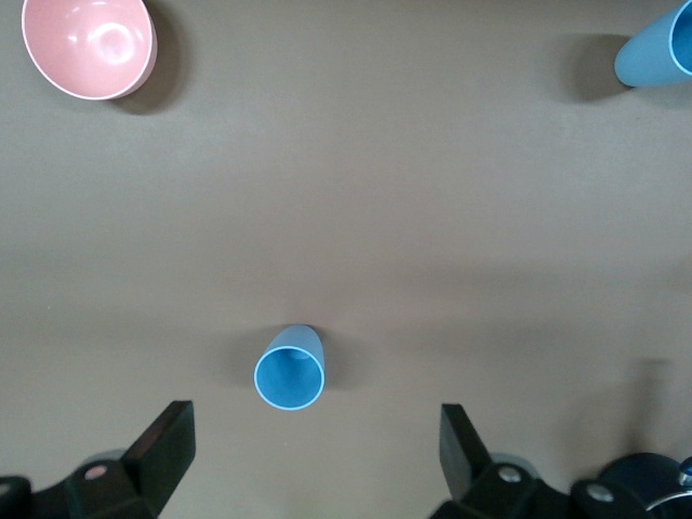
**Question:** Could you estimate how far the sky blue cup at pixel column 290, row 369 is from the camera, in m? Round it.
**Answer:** I'd say 0.55 meters.

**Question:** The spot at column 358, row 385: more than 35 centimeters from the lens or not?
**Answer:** Yes

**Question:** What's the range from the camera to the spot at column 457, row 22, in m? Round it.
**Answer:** I'd estimate 0.49 meters.

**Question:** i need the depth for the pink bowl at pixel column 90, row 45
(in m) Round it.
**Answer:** Depth: 0.48 meters.

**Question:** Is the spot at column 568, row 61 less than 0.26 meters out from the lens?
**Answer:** No

